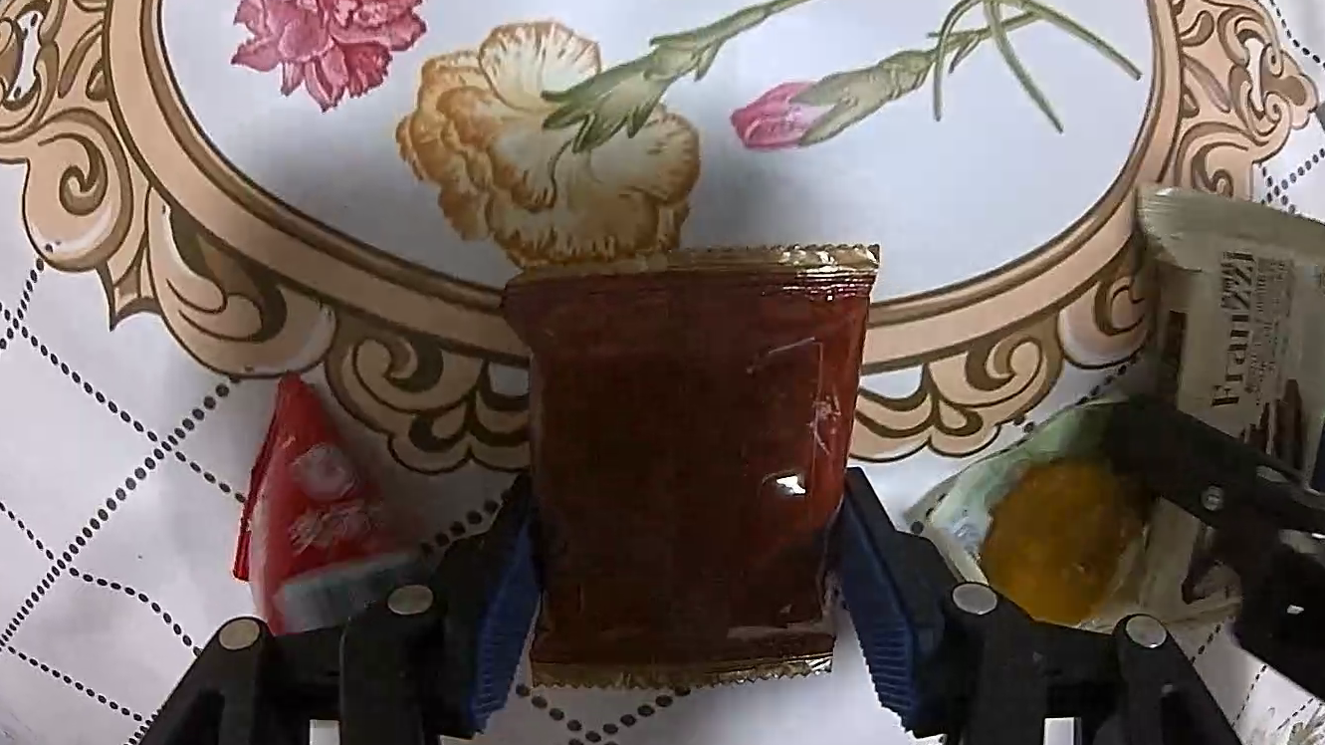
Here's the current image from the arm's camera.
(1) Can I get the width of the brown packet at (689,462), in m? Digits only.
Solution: 0.05
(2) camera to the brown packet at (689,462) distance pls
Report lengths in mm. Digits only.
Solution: 96
